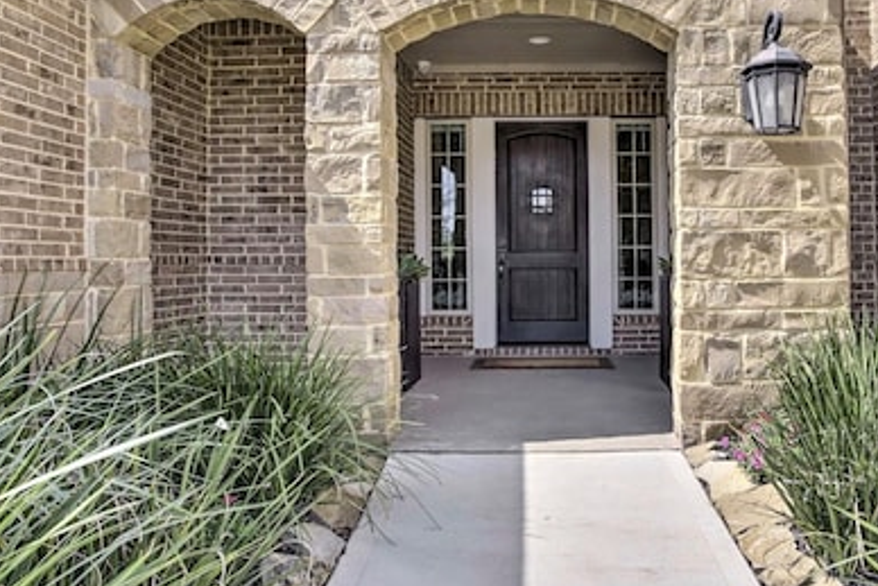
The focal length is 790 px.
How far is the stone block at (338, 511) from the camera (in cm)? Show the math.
Endpoints: (363, 481), (334, 532)
Actual size ~ 24.2 cm
Size in the image = sqrt((363 - 334)**2 + (532 - 481)**2) = 59 px
Distance from the camera = focal length * actual size / size in the image = 790 * 24.2 / 59 = 324.0 cm
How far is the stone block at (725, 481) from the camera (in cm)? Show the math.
Endpoints: (713, 461), (734, 495)
Actual size ~ 18.5 cm
Size in the image = sqrt((734 - 713)**2 + (495 - 461)**2) = 40 px
Distance from the camera = focal length * actual size / size in the image = 790 * 18.5 / 40 = 365.4 cm
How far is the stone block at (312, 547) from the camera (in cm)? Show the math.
Endpoints: (292, 528), (339, 557)
Actual size ~ 20.2 cm
Size in the image = sqrt((339 - 292)**2 + (557 - 528)**2) = 55 px
Distance from the camera = focal length * actual size / size in the image = 790 * 20.2 / 55 = 290.1 cm
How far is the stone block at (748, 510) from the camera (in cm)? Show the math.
Endpoints: (722, 517), (784, 502)
Actual size ~ 26.5 cm
Size in the image = sqrt((784 - 722)**2 + (517 - 502)**2) = 64 px
Distance from the camera = focal length * actual size / size in the image = 790 * 26.5 / 64 = 327.1 cm
